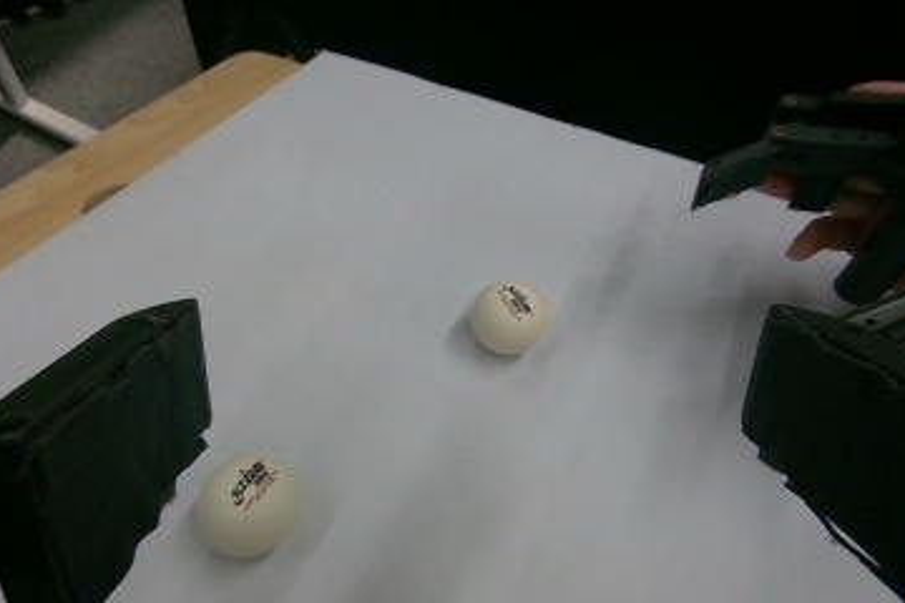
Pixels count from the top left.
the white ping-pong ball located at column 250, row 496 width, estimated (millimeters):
38
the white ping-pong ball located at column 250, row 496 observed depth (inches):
8
